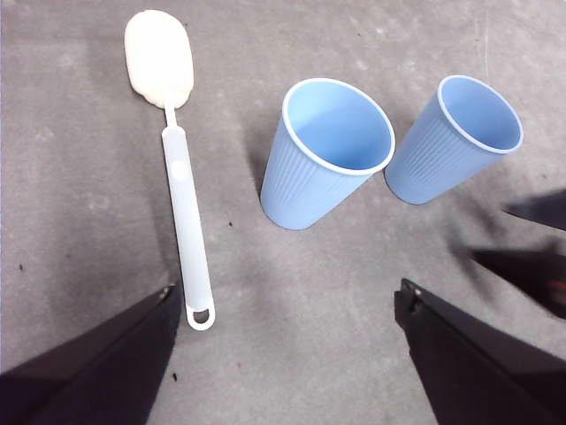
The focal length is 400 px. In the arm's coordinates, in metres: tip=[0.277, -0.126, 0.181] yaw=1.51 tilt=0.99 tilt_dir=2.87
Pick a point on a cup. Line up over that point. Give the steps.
Cup: at (334, 137)
Going straight down, the gripper lands at: (210, 391)
Gap right in the picture ≈ 0.068 m
Gap up in the picture ≈ 0.181 m
Picture right, in the arm's axes = (cos(yaw), sin(yaw)) = (cos(1.51), sin(1.51)) = (0.061, 0.998)
Picture up, in the arm's axes = (-sin(yaw), cos(yaw)) = (-0.998, 0.061)
Move = gap right × picture right + gap up × picture up = 0.068 × (0.061, 0.998) + 0.181 × (-0.998, 0.061) = (-0.176, 0.079) m
Target = tip + move = (0.277, -0.126) + (-0.176, 0.079) = (0.101, -0.047) m
Distance to move = √((-0.176)² + 0.079²) = 0.193 m
Lined up before moving (within 0.02 m)? 0.193 ≥ 0.02, so no
